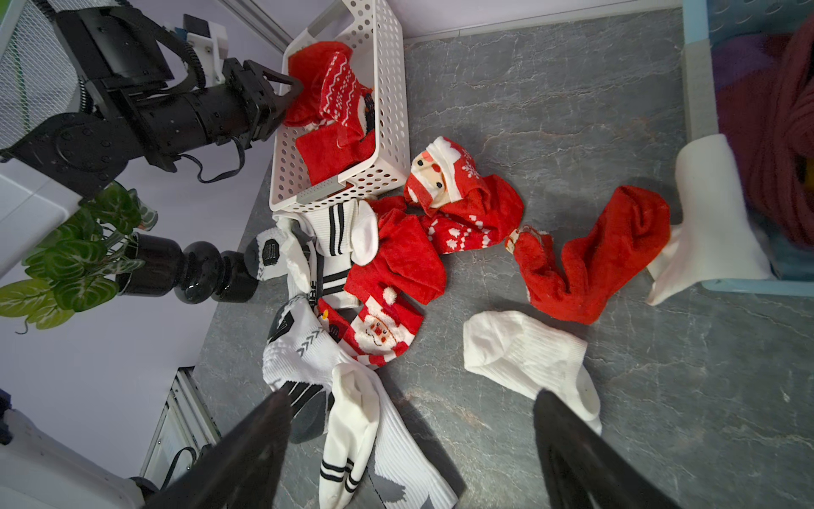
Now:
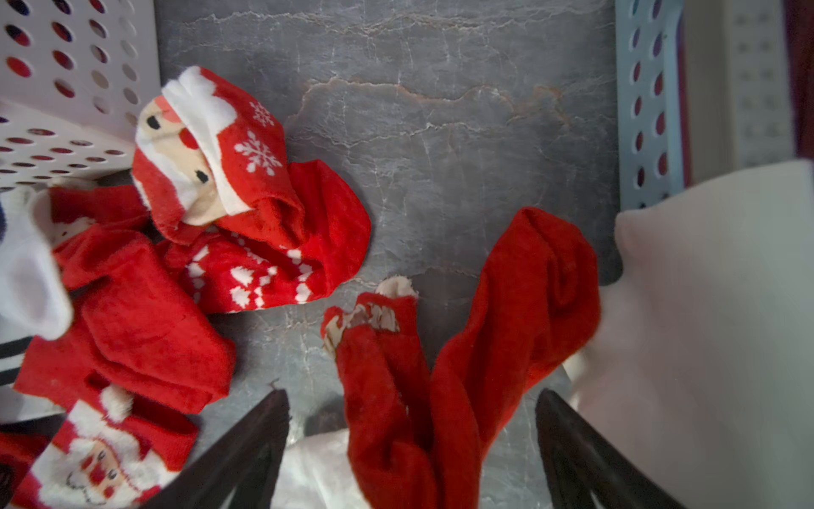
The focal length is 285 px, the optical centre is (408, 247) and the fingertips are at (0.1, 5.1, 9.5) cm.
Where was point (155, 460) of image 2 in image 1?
[403, 328]
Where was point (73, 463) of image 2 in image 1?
[366, 325]
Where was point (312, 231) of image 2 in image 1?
[492, 208]
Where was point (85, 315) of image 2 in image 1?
[381, 251]
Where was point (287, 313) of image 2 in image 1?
[473, 255]
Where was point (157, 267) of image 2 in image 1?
[419, 225]
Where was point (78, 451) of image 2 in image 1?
[368, 321]
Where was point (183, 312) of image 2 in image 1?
[427, 248]
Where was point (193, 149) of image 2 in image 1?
[437, 172]
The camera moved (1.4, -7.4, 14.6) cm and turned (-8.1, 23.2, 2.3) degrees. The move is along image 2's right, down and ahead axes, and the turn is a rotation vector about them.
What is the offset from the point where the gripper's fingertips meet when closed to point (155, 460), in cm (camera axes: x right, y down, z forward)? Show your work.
In image 1: (403, 328)
Lens distortion: small
Without the rotation = (403, 328) rotated by (8.1, -23.2, -2.3) degrees = (285, 293)
Disparity in y = 293 − 460 = -167 px
Pixels from centre = 293 − 247 = 46 px
Depth = (focal length × move down − pixels from centre × move ahead) ÷ disparity = (285 × (-7.4) − 46 × 14.6) ÷ (-167) = (-2109 − 671.6) ÷ (-167) = -2780.6 ÷ (-167) = 16.7 cm
Right of the camera ≈ -14.9 cm
Down from the camera ≈ 11.7 cm
From the fingertips = (right, down, depth) − fingertips = (-14.9, 11.7, 16.7) − (0.1, 5.1, 9.5) = (-15.0, 6.6, 7.2) cm
Is that point where the fingertips would close? no
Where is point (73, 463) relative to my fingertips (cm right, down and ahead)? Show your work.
In image 1: (366, 325)
Lens distortion: small
Without the rotation = (366, 325) rotated by (8.1, -23.2, -2.3) degrees = (239, 295)
Disparity in y = 295 − 463 = -168 px
Pixels from centre = 295 − 247 = 48 px
Depth = (focal length × move down − pixels from centre × move ahead) ÷ disparity = (285 × (-7.4) − 48 × 14.6) ÷ (-168) = (-2109 − 700.8) ÷ (-168) = -2809.8 ÷ (-168) = 16.7 cm
Right of the camera ≈ -19.7 cm
Down from the camera ≈ 11.8 cm
From the fingertips = (right, down, depth) − fingertips = (-19.7, 11.8, 16.7) − (0.1, 5.1, 9.5) = (-19.8, 6.7, 7.2) cm
Is that point where the fingertips would close? no
